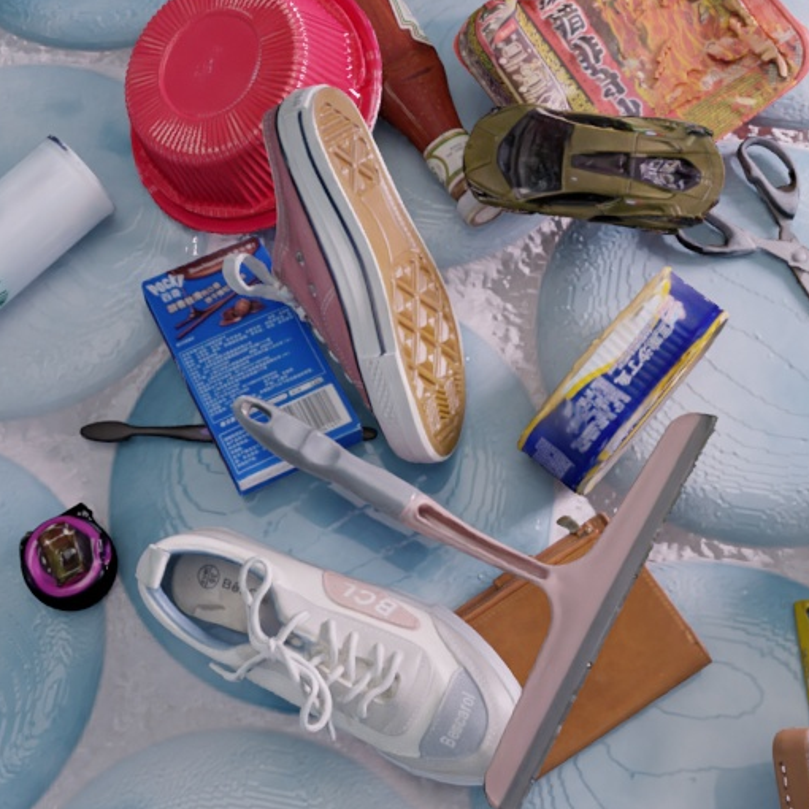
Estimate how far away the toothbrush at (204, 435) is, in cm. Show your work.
Opposite edges: (78, 432), (377, 432)
Actual size parallel to the image plane ≈ 18.9 cm
Apparent size = 377 - 78 = 299 px
Focal length ≈ 1460 px
Distance = focal length · actual size / apparent size = 1460 · 18.9 / 299 = 92.3 cm
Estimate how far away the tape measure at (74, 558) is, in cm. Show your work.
Opposite edges: (46, 519), (91, 607)
Actual size parallel to the image plane ≈ 6.0 cm
Apparent size = √((91 - 46)² + (607 - 519)²) = 99 px
Distance = focal length · actual size / apparent size = 1460 · 6.0 / 99 = 88.5 cm
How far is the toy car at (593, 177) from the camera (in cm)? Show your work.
Opposite edges: (464, 147), (724, 184)
Actual size parallel to the image plane ≈ 16.0 cm
Apparent size = √((724 - 464)² + (184 - 147)²) = 263 px
Distance = focal length · actual size / apparent size = 1460 · 16.0 / 263 = 88.8 cm
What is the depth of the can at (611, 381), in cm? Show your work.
Opposite edges: (696, 289), (547, 471)
Actual size parallel to the image plane ≈ 14.2 cm
Apparent size = √((696 - 547)² + (471 - 289)²) = 235 px
Distance = focal length · actual size / apparent size = 1460 · 14.2 / 235 = 88.2 cm
